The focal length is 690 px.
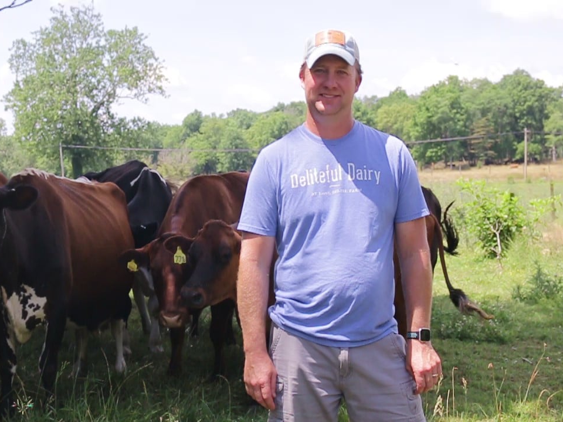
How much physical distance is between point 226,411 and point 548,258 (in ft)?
26.0

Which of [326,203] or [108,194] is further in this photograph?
[108,194]

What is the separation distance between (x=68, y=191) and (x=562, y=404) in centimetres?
470

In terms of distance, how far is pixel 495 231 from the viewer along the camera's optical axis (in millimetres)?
12059

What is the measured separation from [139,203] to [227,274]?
3604mm

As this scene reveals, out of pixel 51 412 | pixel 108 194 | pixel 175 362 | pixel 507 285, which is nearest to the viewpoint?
pixel 51 412

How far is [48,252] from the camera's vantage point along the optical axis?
5138 mm

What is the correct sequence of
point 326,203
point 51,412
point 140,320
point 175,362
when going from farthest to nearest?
point 140,320 → point 175,362 → point 51,412 → point 326,203

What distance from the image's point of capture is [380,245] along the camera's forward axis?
2.72m

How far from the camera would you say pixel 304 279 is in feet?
8.85

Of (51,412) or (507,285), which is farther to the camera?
(507,285)

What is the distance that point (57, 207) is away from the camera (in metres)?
5.43

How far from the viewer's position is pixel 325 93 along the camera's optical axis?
9.08 ft

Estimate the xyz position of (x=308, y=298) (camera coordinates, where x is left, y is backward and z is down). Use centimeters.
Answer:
(-10, -269, 34)

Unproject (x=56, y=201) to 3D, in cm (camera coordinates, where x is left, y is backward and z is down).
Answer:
(181, -545, -8)

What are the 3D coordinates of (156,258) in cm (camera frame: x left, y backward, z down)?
(106, -576, 40)

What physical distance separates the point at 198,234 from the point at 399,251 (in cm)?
275

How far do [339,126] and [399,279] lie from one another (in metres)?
3.01

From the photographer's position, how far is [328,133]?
9.15 feet

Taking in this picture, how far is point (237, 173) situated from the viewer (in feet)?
25.8

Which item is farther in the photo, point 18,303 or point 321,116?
point 18,303

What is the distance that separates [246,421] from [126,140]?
4278 cm

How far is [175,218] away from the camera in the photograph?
646 centimetres
